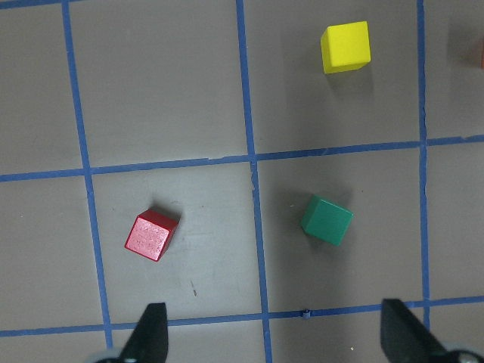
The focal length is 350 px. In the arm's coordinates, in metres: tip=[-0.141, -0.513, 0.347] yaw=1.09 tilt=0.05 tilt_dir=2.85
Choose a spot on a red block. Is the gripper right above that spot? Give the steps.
Red block: pixel (152, 232)
Spot straight below the gripper: (256, 206)
Gap right in the picture: about -0.140 m
Gap up in the picture: about -0.024 m
Picture right, in the arm's axes = (cos(yaw), sin(yaw)) = (cos(1.09), sin(1.09)) = (0.462, 0.887)
Picture up, in the arm's axes = (-sin(yaw), cos(yaw)) = (-0.887, 0.462)
Move = gap right * picture right + gap up * picture up = -0.140 * (0.462, 0.887) + (-0.024) * (-0.887, 0.462) = (-0.043, -0.135) m
Goal = tip + move = (-0.141, -0.513) + (-0.043, -0.135) = (-0.184, -0.648) m
Distance to move = sqrt((-0.043)^2 + (-0.135)^2) = 0.142 m
Lined up (within 0.02 m)? 0.142 >= 0.02, so no
